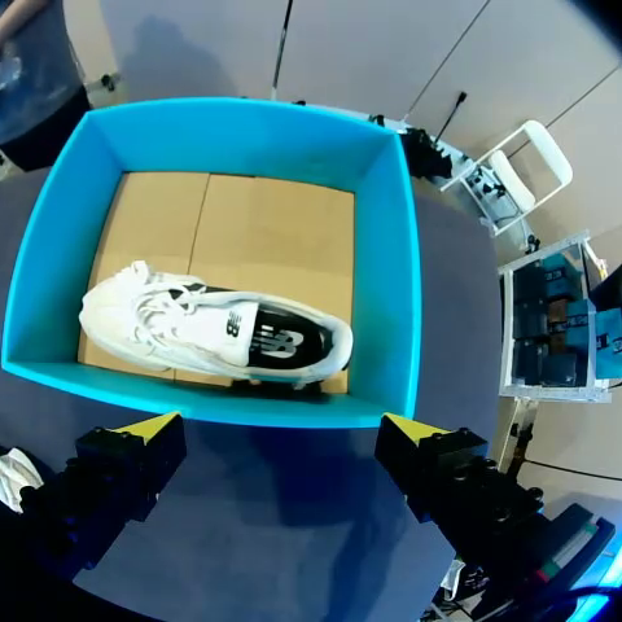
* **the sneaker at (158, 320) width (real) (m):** 0.070
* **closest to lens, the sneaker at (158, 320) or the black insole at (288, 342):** sneaker
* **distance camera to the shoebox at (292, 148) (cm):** 28.6
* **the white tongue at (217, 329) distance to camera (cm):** 21.7
